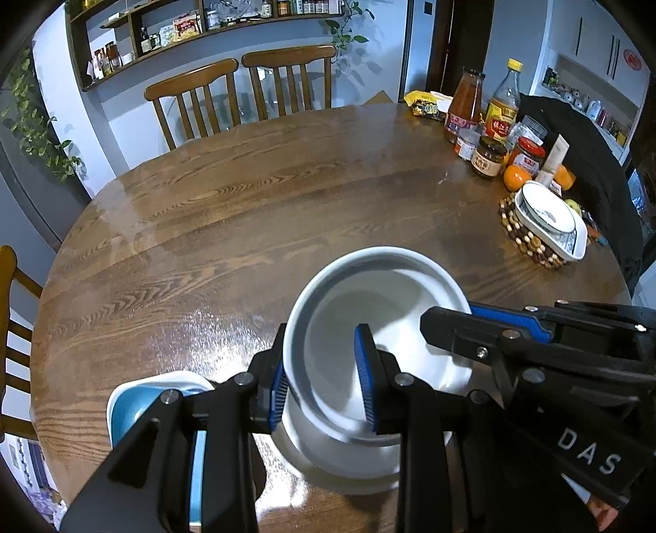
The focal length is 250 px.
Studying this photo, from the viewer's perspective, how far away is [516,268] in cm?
27.7

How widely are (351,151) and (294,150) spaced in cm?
10.5

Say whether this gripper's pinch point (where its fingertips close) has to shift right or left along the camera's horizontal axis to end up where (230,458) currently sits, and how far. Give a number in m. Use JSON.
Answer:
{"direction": "left", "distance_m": 0.024}

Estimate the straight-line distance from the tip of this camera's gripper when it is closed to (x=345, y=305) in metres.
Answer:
0.022

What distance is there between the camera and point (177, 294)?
0.842 feet

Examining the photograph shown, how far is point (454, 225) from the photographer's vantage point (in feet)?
1.043

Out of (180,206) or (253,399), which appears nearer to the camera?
(253,399)

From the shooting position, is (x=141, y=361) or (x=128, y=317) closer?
(x=141, y=361)

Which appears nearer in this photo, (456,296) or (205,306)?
(456,296)

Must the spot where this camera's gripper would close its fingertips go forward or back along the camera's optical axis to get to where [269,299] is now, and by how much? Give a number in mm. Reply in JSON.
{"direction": "forward", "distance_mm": 125}

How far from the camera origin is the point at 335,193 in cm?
35.1

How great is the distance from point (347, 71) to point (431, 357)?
1.548 metres

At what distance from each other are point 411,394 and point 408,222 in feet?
0.919

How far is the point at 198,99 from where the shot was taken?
84.8 centimetres

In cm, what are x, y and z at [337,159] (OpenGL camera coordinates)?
(1.3, 18.7, -40.6)

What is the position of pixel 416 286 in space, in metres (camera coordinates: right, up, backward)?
(0.042, -0.009, -0.116)

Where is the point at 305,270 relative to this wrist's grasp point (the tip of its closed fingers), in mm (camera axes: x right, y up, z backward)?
(-26, 31, -145)

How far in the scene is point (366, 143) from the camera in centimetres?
44.1

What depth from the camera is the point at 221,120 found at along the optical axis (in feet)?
3.381

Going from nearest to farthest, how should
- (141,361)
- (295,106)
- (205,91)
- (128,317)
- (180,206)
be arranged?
(141,361) → (128,317) → (180,206) → (205,91) → (295,106)

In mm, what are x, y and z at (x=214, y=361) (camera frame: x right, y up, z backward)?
(-113, -91, -216)

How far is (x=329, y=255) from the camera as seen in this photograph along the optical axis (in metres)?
0.288

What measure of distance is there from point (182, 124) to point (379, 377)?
136.5 cm

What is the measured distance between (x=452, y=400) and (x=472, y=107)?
549 millimetres

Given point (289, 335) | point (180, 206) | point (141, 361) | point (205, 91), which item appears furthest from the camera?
point (205, 91)

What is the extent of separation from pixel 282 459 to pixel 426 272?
191 millimetres

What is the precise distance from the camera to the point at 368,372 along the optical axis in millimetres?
82
